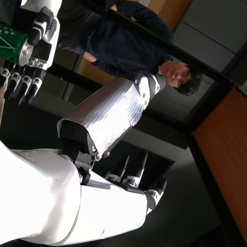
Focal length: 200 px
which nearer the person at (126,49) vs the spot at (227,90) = spot at (227,90)
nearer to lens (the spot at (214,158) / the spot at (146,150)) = spot at (214,158)
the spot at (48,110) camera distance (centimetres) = 241
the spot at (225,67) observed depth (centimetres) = 251
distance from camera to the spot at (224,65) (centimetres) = 250
